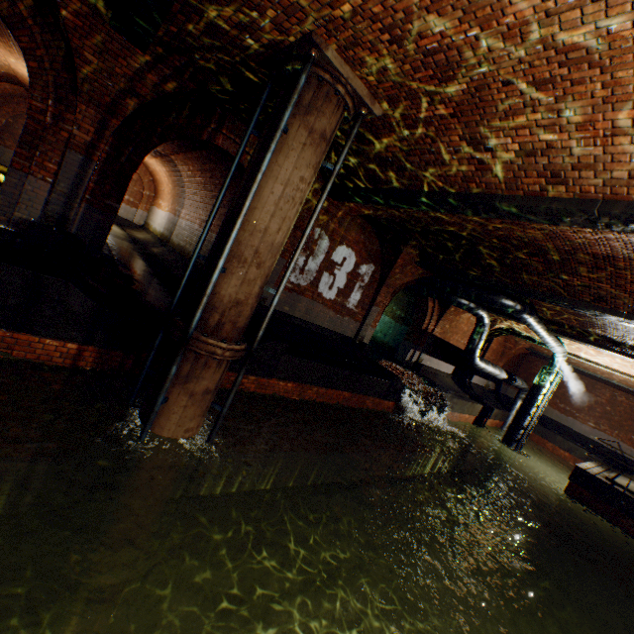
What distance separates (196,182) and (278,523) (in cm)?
1452

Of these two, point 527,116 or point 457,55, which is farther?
point 527,116

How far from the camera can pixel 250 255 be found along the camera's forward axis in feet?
15.3

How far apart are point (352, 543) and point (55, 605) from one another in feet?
25.6

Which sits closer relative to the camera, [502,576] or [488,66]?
[488,66]

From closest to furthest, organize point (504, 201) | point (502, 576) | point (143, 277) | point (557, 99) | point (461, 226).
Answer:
point (557, 99), point (504, 201), point (461, 226), point (143, 277), point (502, 576)

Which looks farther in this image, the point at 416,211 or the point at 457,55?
the point at 416,211

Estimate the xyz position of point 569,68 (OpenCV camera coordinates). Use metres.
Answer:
(2.37, -2.33, 2.97)

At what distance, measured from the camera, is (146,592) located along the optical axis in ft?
20.6

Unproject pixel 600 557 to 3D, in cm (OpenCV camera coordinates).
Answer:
(1042, 882, 1164)

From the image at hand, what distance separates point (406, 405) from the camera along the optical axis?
13234mm

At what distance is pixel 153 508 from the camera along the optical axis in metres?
5.21

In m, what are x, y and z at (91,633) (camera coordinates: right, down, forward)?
(-3.80, 5.34, 5.35)

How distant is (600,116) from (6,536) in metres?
10.6

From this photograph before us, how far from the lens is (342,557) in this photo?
9555 mm

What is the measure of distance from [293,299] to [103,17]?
7.44 m

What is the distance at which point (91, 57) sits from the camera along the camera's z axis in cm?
555

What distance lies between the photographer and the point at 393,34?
3.48 metres

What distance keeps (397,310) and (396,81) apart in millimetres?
14268

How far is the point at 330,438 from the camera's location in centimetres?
1065

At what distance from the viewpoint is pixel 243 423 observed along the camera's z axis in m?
8.26

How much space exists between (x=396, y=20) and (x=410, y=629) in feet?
41.4

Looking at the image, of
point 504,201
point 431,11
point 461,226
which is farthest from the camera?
point 461,226
